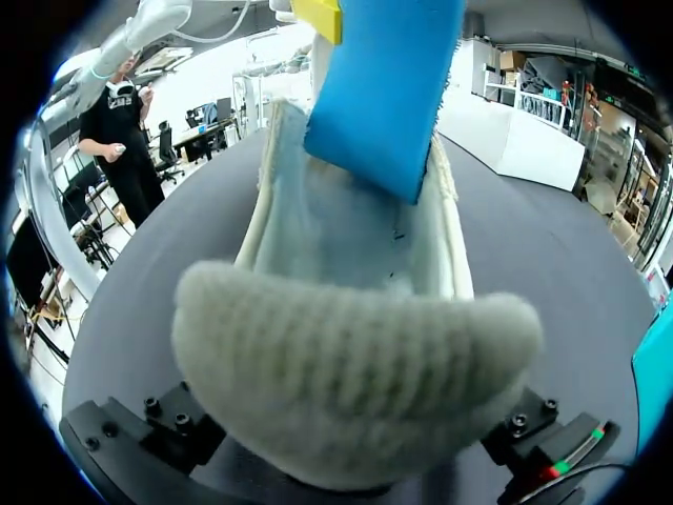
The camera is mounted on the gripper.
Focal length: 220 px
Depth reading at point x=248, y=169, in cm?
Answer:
36.4 centimeters from the camera.
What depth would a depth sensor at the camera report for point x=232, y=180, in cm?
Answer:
Approximately 33.4 centimeters.
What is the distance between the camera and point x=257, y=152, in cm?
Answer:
Estimated at 45.8 centimeters.
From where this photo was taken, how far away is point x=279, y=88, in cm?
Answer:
313.4 centimeters or so.
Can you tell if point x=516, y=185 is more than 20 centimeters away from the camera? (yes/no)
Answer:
yes
